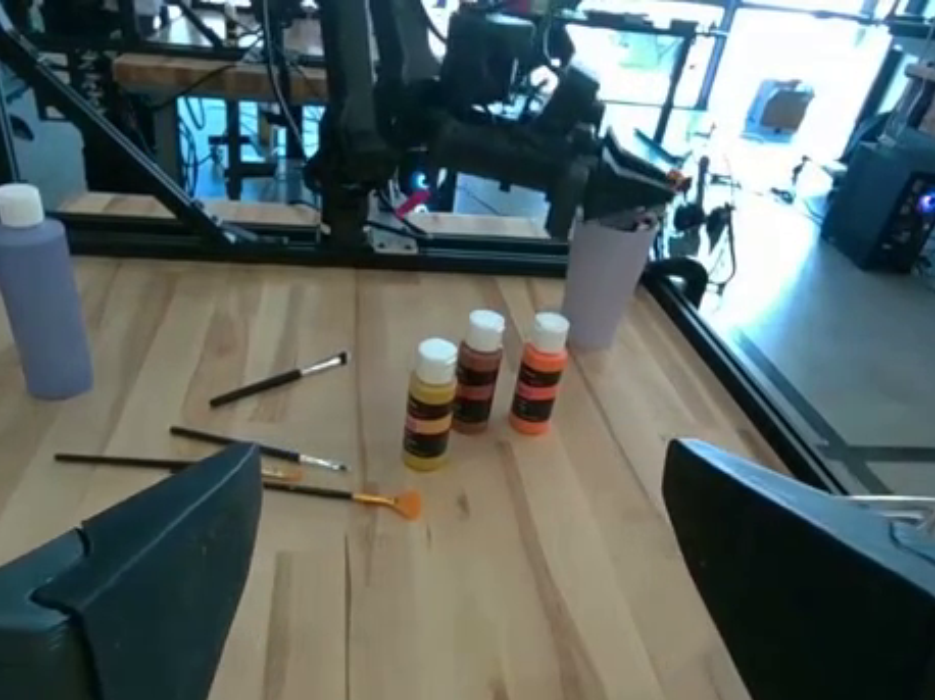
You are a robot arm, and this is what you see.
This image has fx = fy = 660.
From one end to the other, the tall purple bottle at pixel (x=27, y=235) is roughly 16.6 cm.
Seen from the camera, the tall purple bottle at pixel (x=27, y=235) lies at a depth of 45.5 cm.
